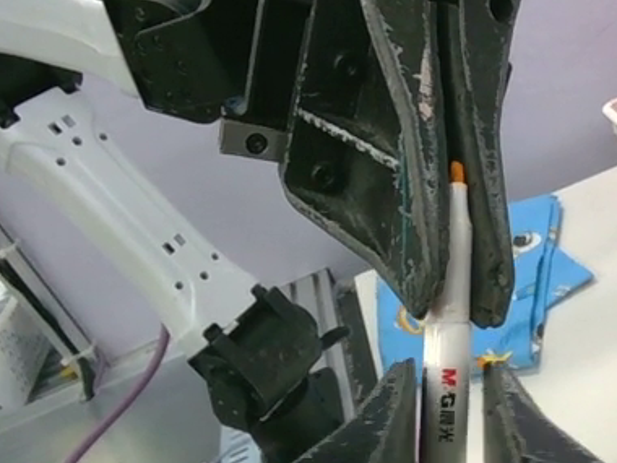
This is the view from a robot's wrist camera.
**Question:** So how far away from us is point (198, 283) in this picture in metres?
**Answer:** 0.515 metres

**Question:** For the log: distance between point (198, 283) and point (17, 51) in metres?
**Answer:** 0.176 metres

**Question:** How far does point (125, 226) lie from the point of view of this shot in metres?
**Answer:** 0.510 metres

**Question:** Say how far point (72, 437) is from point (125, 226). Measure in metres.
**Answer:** 0.376 metres

